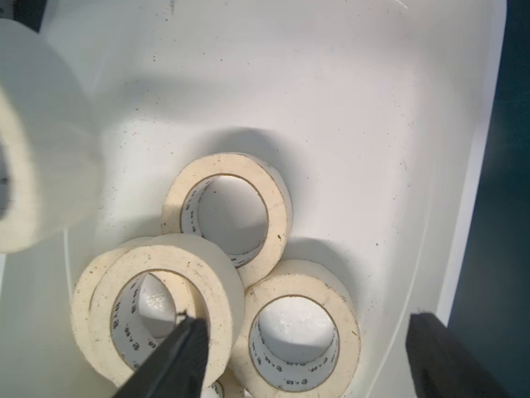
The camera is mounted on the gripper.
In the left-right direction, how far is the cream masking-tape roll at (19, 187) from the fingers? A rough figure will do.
left 5 in

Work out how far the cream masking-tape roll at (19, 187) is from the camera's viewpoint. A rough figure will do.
6 in

